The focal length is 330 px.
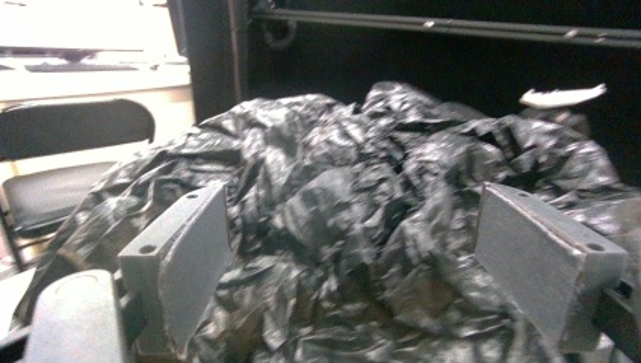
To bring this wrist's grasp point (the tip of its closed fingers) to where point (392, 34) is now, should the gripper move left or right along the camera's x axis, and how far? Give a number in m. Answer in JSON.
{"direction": "right", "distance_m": 0.260}

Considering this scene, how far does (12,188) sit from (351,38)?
134.2 centimetres

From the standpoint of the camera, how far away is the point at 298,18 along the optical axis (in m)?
1.386

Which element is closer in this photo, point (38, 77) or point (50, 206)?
point (50, 206)

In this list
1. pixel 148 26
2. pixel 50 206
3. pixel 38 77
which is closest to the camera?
pixel 50 206

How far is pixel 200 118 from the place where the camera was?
1.523 meters

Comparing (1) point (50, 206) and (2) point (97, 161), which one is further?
(2) point (97, 161)

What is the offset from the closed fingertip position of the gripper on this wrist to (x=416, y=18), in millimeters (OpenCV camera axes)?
(321, -565, 1017)

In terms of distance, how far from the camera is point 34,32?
1511 millimetres

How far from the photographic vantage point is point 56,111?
892 mm

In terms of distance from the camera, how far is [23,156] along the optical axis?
0.914 metres

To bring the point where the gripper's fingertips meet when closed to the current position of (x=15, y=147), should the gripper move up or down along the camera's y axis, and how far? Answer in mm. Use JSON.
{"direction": "up", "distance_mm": 95}

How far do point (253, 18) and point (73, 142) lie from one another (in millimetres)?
905

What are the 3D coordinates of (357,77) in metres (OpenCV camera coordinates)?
(0.155, -0.440, 1.387)

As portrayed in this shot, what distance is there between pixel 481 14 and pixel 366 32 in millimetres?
411

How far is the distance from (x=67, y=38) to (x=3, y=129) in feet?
3.366

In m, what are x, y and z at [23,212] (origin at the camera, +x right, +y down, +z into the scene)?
(-0.914, 0.094, 1.001)

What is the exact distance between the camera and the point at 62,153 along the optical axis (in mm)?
981

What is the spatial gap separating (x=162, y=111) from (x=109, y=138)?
0.616 m

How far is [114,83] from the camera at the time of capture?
1470 millimetres

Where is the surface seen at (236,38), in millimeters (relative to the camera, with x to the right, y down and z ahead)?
(-378, -644, 1469)

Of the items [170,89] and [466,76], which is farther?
[170,89]

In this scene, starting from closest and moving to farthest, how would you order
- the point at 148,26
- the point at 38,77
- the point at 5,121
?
1. the point at 5,121
2. the point at 38,77
3. the point at 148,26

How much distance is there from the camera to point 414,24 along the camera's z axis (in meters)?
1.127

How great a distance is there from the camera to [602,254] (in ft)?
0.219

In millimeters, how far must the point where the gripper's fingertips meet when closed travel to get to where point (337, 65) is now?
1406

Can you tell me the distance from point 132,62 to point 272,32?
743 mm
